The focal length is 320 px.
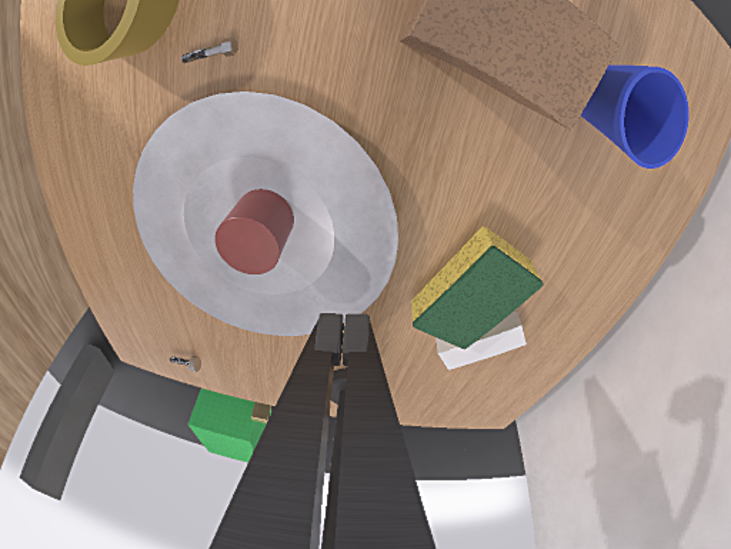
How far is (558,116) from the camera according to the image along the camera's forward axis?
0.124 metres

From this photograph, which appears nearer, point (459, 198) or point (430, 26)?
point (430, 26)

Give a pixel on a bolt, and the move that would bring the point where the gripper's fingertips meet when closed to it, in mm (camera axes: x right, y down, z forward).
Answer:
(213,50), offset (-99, -176, 42)

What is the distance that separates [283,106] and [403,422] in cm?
52.2

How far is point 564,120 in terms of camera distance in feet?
0.411

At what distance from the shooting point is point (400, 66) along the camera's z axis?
7.22 inches

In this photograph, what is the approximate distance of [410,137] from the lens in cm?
21.8

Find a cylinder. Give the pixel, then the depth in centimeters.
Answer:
(254,232), 21.7 centimeters

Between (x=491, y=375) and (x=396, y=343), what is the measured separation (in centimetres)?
16.3

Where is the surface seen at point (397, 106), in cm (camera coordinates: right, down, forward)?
(2.3, -12.0, 20.3)

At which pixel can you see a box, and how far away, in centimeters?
[518,49], 10.7 centimeters

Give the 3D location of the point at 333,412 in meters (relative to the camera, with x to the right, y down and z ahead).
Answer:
(-0.056, 0.238, 0.509)

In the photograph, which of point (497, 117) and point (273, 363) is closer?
point (497, 117)

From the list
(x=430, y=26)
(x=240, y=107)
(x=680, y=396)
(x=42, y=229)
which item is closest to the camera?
(x=430, y=26)

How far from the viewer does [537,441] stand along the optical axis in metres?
0.489

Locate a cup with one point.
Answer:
[644, 115]

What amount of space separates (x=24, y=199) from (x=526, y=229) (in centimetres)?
76.2

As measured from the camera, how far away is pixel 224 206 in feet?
0.844

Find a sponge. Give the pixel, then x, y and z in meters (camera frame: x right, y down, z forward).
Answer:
[474, 290], at (0.095, 0.014, 0.263)

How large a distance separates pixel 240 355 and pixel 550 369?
1.500 feet

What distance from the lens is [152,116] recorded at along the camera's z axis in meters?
0.203

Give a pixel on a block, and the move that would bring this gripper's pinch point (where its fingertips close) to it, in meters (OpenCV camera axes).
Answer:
[486, 346], offset (0.145, 0.063, 0.210)

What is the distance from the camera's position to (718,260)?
20.4 cm
